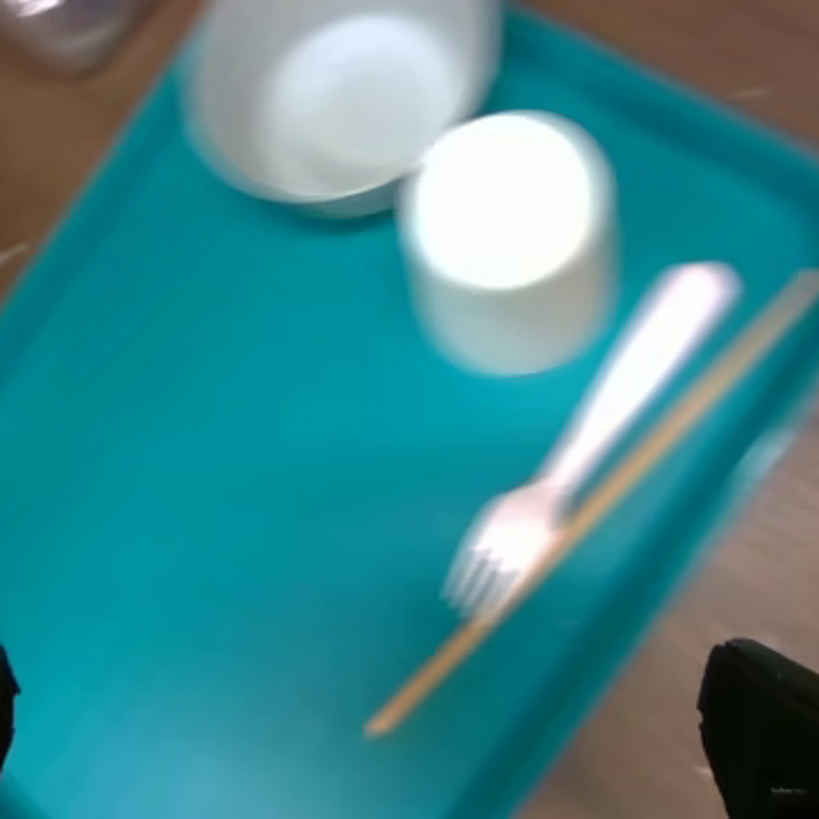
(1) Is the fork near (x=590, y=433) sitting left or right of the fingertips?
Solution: Right
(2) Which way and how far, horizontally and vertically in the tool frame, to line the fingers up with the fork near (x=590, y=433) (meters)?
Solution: 0.09 m to the right and 0.05 m down
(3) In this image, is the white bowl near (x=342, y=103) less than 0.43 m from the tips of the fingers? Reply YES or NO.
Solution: YES
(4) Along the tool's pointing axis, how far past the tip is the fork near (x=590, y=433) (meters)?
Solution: 0.17 m
